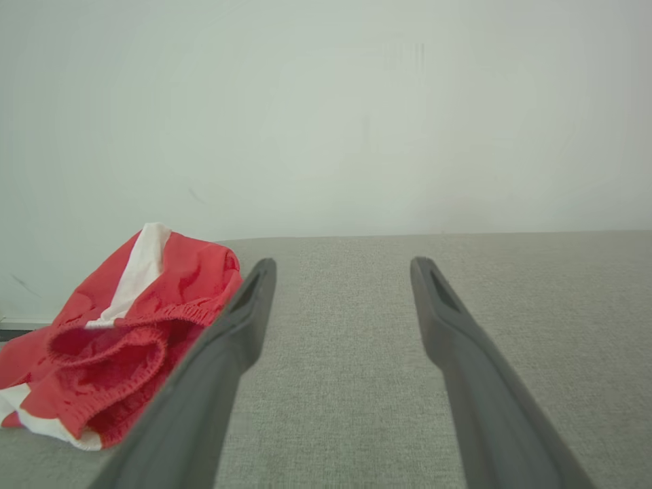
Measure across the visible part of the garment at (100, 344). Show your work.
Actual size ≈ 20.3 cm
Edges: (33, 431), (184, 236)
Size in pixels = √((184 - 33)² + (431 - 236)²) = 247 px
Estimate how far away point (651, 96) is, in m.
0.520
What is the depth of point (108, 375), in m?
0.222
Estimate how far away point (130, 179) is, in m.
0.599
